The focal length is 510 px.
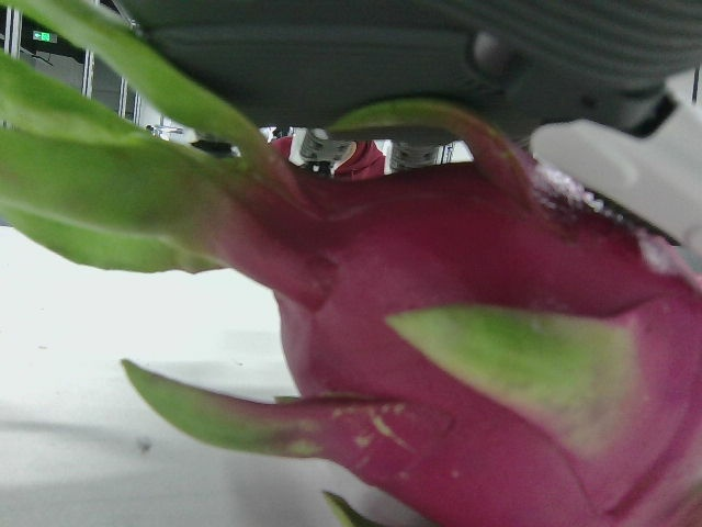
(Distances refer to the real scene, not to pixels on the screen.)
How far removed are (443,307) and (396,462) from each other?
0.100 feet

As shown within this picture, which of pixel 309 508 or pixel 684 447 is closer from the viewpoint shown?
pixel 684 447

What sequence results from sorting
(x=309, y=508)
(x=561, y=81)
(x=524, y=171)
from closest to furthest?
(x=561, y=81) → (x=524, y=171) → (x=309, y=508)

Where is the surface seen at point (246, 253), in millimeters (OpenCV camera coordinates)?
(-19, -1, 92)

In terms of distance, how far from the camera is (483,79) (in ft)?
0.271

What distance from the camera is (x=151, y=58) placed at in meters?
0.085

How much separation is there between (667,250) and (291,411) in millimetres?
77

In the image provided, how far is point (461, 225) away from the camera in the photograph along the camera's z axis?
0.307 ft

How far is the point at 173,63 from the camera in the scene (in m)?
0.087

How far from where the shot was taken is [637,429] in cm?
9.1

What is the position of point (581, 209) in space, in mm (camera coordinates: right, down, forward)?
(44, -10, 97)

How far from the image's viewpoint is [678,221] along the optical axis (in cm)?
8.4

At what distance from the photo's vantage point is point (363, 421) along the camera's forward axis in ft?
0.303

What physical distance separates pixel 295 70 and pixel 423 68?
0.85 inches

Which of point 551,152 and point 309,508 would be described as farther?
point 309,508

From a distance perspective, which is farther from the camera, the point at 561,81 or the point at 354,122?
the point at 354,122

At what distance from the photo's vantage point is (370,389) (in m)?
0.094

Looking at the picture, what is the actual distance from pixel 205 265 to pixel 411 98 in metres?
0.050

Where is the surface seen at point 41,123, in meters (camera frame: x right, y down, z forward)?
(-0.054, -0.024, 0.088)

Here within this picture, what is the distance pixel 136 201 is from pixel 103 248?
1.7 centimetres

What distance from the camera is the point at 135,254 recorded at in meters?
0.097

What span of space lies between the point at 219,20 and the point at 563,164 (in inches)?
2.37

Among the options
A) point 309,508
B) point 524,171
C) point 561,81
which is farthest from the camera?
point 309,508
